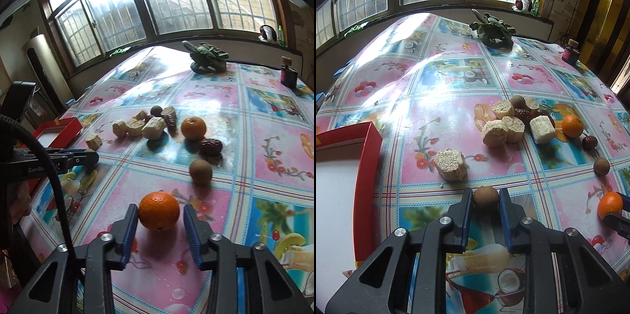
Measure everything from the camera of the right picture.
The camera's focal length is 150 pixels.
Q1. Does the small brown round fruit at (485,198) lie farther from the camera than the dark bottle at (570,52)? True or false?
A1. false

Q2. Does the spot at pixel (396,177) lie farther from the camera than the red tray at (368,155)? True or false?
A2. true

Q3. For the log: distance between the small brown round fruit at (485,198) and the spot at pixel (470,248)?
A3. 4.6 centimeters or so.

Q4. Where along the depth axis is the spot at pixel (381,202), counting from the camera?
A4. Somewhere near 12.1 centimeters.

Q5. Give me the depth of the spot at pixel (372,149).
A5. It's about 12.0 centimeters away.

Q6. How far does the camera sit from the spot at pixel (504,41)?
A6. Roughly 33.0 centimeters from the viewpoint.

